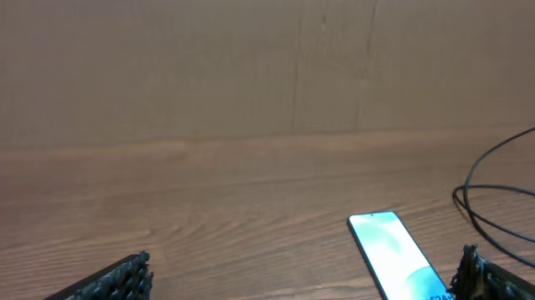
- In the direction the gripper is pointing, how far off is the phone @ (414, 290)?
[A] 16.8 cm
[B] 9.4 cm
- A
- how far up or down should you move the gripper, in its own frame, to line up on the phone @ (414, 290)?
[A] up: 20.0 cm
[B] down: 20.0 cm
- B
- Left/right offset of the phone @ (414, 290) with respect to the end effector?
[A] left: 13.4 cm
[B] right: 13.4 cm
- B
